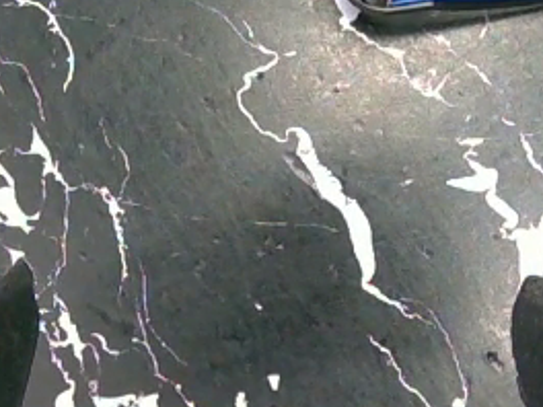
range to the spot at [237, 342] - 24 cm
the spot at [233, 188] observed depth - 23 cm
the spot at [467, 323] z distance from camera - 23 cm
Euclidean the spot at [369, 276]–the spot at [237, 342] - 4 cm
